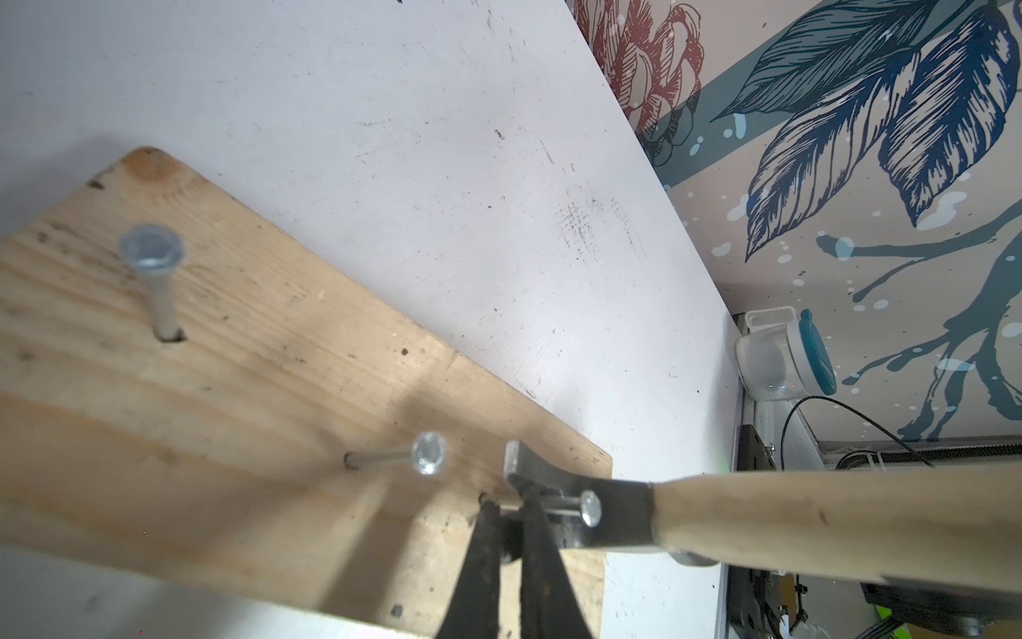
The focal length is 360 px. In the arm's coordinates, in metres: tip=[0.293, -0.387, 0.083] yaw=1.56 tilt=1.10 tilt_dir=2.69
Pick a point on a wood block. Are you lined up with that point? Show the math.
Wood block: pixel (172, 451)
Going straight down, the gripper lands at: (454, 514)
Offset right in the image ≈ -0.072 m
Offset up in the image ≈ 0.012 m
Image right, in the arm's axes = (cos(yaw), sin(yaw)) = (cos(1.56), sin(1.56)) = (0.011, 1.000)
Image up, in the arm's axes = (-sin(yaw), cos(yaw)) = (-1.000, 0.011)
Move = offset right * image right + offset up * image up = -0.072 * (0.011, 1.000) + 0.012 * (-1.000, 0.011) = (-0.013, -0.072) m
Target = tip + move = (0.293, -0.387) + (-0.013, -0.072) = (0.280, -0.459) m
Distance to move = sqrt((-0.013)^2 + (-0.072)^2) = 0.073 m
Lined up (within 0.02 m)? 0.073 >= 0.02, so no
